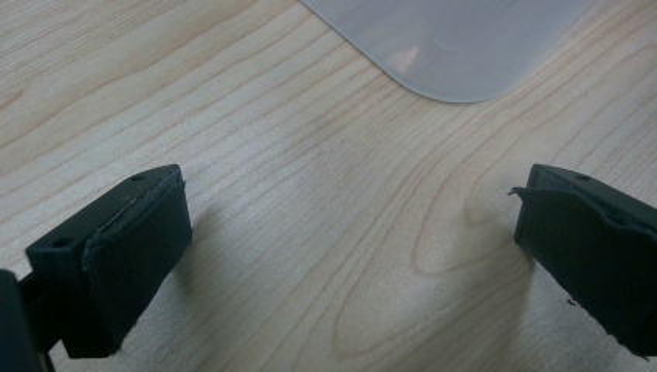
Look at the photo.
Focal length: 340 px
* **nearer the camera, pixel (251, 110) or pixel (541, 180):** pixel (541, 180)
* **viewer distance to pixel (323, 208) (m):** 0.10
* **pixel (380, 117)-pixel (284, 327) closer to camera:** pixel (284, 327)
* **depth of pixel (454, 236) (m):** 0.10
